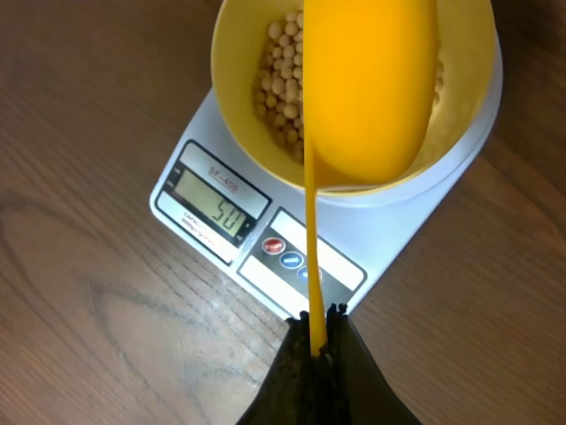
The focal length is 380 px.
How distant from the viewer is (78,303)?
0.307m

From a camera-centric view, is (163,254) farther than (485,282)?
Yes

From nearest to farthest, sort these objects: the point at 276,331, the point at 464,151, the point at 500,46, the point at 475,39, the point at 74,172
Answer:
the point at 475,39 < the point at 464,151 < the point at 500,46 < the point at 276,331 < the point at 74,172

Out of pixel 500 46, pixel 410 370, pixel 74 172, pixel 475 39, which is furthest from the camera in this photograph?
pixel 74 172

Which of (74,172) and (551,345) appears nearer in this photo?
(551,345)

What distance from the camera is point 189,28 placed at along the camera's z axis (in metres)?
0.264

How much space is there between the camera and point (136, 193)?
0.285m

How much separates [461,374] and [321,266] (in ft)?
0.377

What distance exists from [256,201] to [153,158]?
0.298 ft

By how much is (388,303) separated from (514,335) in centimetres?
7.9

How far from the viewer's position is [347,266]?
0.747ft

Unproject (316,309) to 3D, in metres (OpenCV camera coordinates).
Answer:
(0.008, 0.022, 0.087)

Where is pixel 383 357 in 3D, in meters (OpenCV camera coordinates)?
(0.067, 0.095, 0.248)

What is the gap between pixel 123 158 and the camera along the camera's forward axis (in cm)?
28.6

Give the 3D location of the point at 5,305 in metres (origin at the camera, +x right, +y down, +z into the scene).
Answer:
(-0.225, 0.075, 0.326)

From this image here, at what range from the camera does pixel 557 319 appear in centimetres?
21.8

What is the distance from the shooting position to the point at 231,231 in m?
0.250

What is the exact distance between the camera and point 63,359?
0.316 meters

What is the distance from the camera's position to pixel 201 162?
246 millimetres

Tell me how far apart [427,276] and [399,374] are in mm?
68

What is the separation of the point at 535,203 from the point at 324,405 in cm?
21.3

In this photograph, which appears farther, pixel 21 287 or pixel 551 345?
pixel 21 287

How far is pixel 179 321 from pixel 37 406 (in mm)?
155
